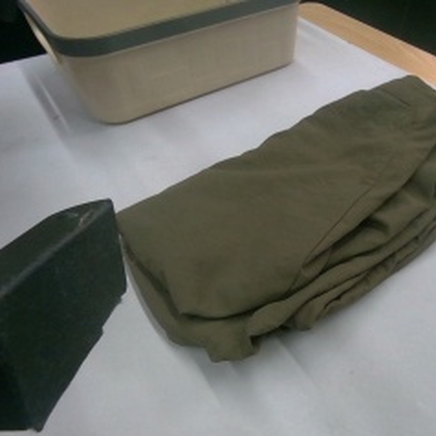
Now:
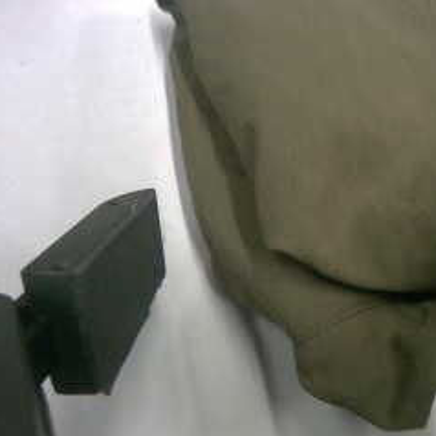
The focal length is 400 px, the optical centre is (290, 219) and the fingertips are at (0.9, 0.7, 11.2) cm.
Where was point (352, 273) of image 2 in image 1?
[218, 308]
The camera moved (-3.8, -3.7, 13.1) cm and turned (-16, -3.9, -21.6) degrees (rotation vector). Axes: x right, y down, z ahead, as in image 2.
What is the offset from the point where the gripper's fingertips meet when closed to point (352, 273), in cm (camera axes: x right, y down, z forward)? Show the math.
Match in image 1: (218, 308)
Lens distortion: small
Without the rotation = (218, 308) rotated by (16, 3.9, 21.6) degrees = (240, 170)
Disparity in x = 240 - 352 = -112 px
Pixels from centre = 240 - 290 = -50 px
Depth = (focal length * move right - pixels from centre * move ahead) / disparity = (400 * (-3.8) - (-50) * 13.1) / (-112) = (-1520 - (-655)) / (-112) = -865 / (-112) = 7.7 cm
Right of the camera = (x - centre x) * depth / focal length = (352 - 290) * 7.7 / 400 = 1.2 cm
Down from the camera = (y - centre y) * depth / focal length = (273 - 219) * 7.7 / 400 = 1.0 cm
Offset = (right, down, depth) - fingertips = (1.2, 1.0, 7.7) - (0.9, 0.7, 11.2) = (0.3, 0.3, -3.5) cm
Would closing now pinch that exact spot? maybe
